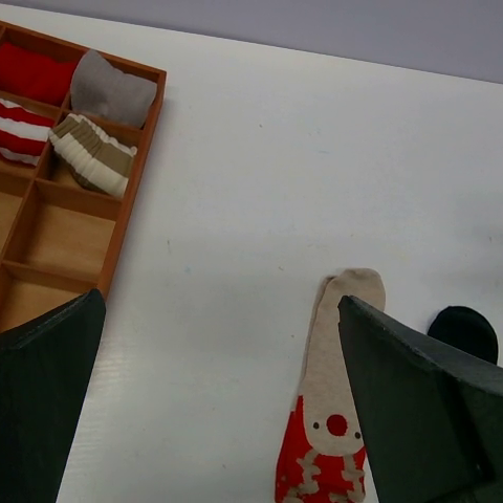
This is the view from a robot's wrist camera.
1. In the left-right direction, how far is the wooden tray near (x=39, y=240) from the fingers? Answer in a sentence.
Measured left/right from the fingertips, the wooden tray sits 0.190 m left.
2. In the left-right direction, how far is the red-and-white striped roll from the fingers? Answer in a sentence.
Measured left/right from the fingertips, the red-and-white striped roll sits 0.220 m left.
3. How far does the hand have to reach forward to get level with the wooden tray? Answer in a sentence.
To be level with the wooden tray, the gripper must still advance 0.182 m.
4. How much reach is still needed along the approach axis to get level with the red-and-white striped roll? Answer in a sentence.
Along where the gripper points, the separation between its tips and the red-and-white striped roll is 0.256 m.
